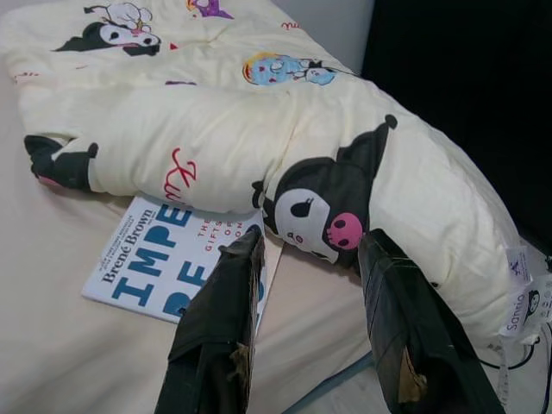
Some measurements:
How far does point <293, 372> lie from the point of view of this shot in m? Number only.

0.399

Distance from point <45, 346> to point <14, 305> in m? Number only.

0.067

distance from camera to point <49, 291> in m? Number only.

0.393

